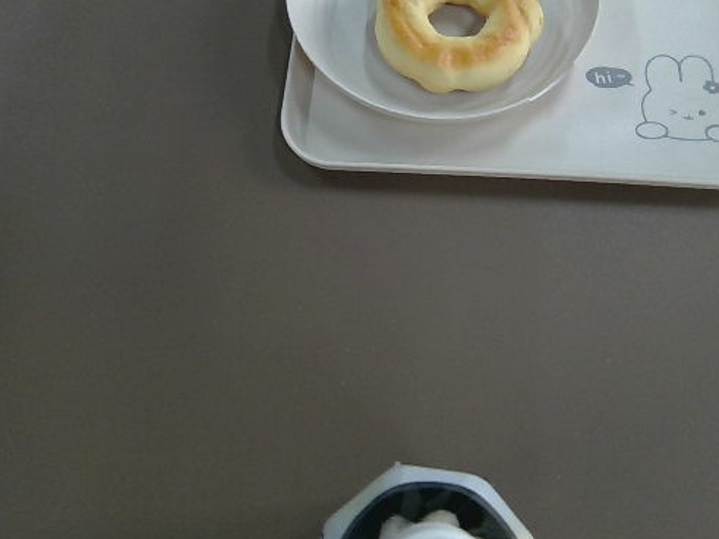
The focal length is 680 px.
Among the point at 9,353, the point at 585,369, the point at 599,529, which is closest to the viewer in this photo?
the point at 599,529

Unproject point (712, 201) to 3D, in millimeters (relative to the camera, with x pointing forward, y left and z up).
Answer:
(388, -206, 40)

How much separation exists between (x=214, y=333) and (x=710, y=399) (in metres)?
0.268

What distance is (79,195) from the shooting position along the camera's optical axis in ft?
1.365

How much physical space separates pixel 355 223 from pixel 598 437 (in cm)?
17.6

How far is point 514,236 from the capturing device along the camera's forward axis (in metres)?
0.389

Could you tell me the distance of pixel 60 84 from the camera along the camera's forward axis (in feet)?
1.457

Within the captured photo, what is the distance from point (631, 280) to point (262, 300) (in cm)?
20.8

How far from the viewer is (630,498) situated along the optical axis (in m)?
0.339

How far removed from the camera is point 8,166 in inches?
16.76

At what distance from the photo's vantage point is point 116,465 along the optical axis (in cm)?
36.2

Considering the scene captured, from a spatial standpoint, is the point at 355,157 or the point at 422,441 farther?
the point at 355,157

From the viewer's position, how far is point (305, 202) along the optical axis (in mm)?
405

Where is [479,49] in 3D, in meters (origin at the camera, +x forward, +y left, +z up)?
(0.395, -0.071, 0.131)

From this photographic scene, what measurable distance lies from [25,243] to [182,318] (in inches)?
4.32

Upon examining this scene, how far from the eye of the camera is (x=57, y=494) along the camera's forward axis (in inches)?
14.12

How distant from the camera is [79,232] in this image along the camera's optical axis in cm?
40.8

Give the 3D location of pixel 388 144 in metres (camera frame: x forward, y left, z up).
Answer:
(0.411, -0.018, 0.077)

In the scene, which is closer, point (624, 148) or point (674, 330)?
point (674, 330)

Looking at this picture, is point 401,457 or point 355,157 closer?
point 401,457

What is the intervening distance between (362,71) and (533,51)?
110 millimetres

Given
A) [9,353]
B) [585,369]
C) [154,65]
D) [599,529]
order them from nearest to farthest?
[599,529] → [585,369] → [9,353] → [154,65]

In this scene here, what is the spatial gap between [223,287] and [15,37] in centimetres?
24.0
